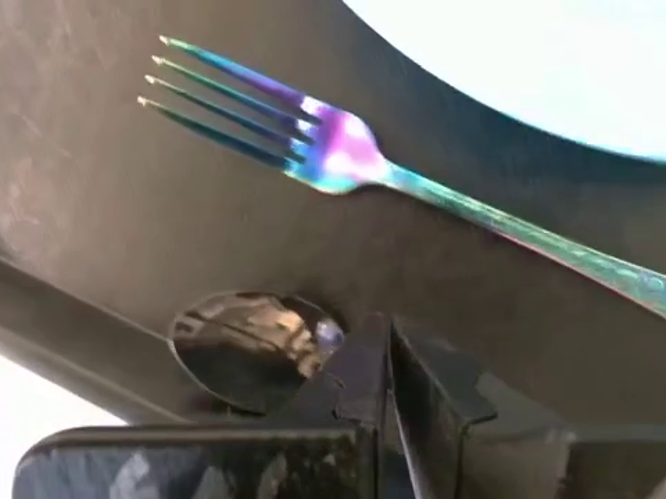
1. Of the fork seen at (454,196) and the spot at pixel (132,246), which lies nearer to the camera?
fork seen at (454,196)
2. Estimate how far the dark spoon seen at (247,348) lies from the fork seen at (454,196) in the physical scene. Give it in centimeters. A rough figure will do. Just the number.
8
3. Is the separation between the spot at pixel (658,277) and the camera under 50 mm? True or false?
False
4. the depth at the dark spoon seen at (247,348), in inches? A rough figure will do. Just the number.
5
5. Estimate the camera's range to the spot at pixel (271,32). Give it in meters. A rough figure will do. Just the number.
0.15
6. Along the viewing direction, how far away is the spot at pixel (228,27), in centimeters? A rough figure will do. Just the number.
15
